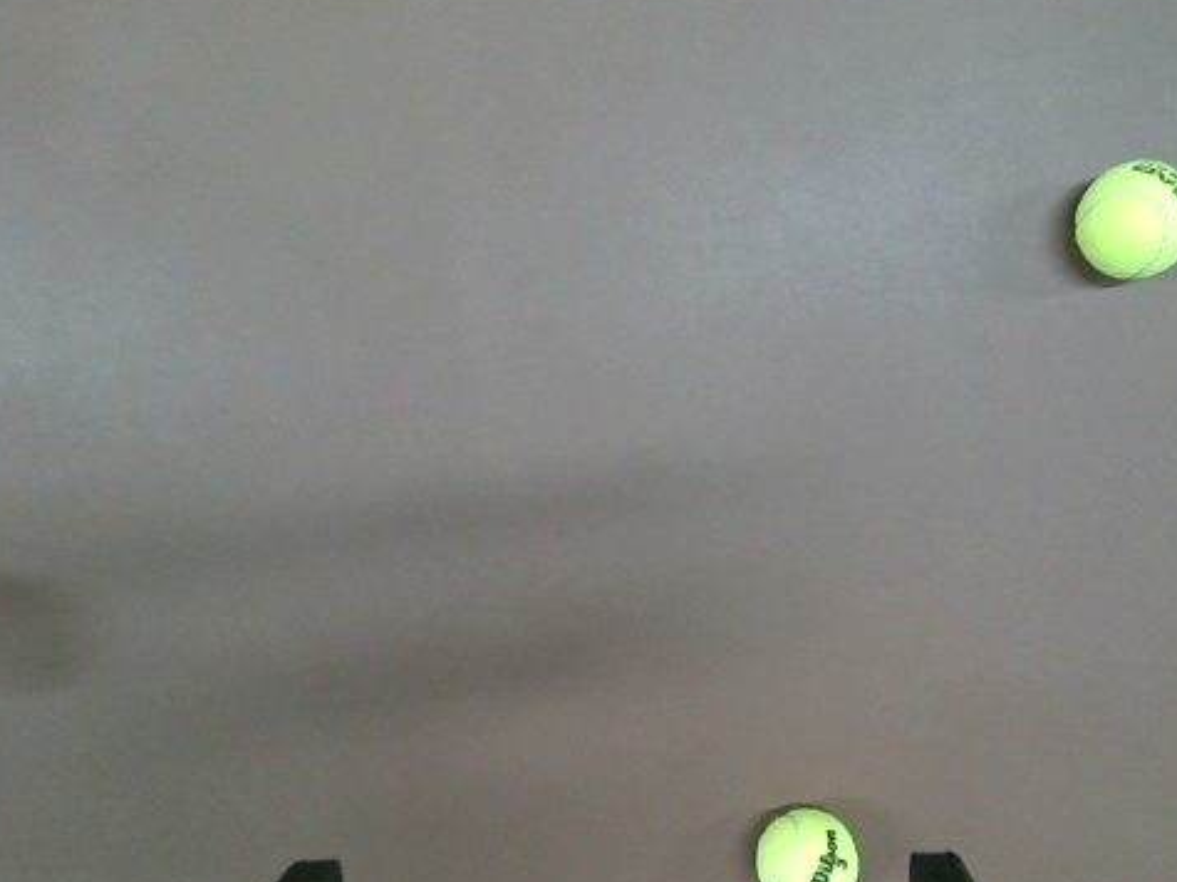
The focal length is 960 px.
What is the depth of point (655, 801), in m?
0.677
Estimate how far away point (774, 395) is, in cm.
61.8
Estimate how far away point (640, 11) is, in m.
0.572
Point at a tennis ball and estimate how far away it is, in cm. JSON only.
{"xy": [804, 865], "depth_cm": 61.9}
